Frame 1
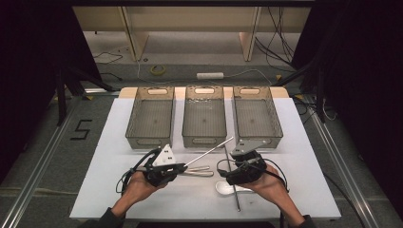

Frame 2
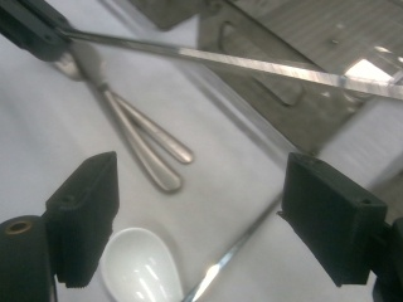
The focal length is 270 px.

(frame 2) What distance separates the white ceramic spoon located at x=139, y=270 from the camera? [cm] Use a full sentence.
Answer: The picture puts the white ceramic spoon located at x=139, y=270 at a depth of 17.1 cm.
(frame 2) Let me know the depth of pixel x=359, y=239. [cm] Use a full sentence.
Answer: The estimated depth of pixel x=359, y=239 from the camera is 7.3 cm.
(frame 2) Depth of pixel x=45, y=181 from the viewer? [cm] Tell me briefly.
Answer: Measured from the camera, pixel x=45, y=181 is 20.1 cm away.
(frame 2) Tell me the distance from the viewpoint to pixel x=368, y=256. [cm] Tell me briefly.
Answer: The camera's distance to pixel x=368, y=256 comes out to 7.4 cm.
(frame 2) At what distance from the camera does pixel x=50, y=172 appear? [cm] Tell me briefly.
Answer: Pixel x=50, y=172 sits 20.4 cm from the camera.
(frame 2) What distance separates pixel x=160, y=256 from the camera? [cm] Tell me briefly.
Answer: The distance between the lens and pixel x=160, y=256 is 17.4 cm.
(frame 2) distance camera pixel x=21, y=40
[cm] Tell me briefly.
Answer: The camera's distance to pixel x=21, y=40 comes out to 14.2 cm.
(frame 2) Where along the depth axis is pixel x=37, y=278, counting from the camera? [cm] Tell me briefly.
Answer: Pixel x=37, y=278 has a depth from the camera of 4.7 cm.
